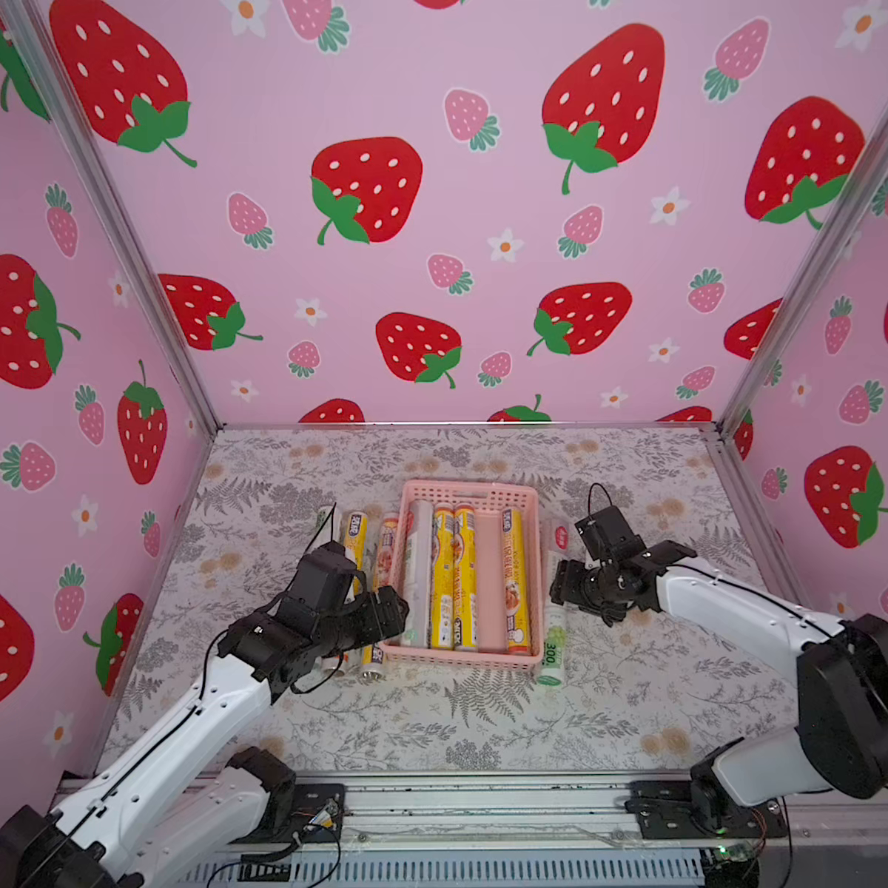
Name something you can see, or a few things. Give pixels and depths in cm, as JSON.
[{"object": "clear white wrap roll", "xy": [420, 517], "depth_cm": 103.5}, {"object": "large yellow wrap roll", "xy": [374, 658], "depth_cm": 86.2}, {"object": "pink plastic perforated basket", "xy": [397, 656], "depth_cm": 86.8}]
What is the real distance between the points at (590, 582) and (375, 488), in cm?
51.0
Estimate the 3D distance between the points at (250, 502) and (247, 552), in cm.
11.8
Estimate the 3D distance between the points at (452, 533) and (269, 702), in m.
0.52
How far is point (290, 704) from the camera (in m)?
0.85
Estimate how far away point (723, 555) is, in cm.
102.6
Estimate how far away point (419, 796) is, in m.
0.78
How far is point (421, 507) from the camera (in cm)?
104.8
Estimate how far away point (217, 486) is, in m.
1.13
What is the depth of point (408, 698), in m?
0.86
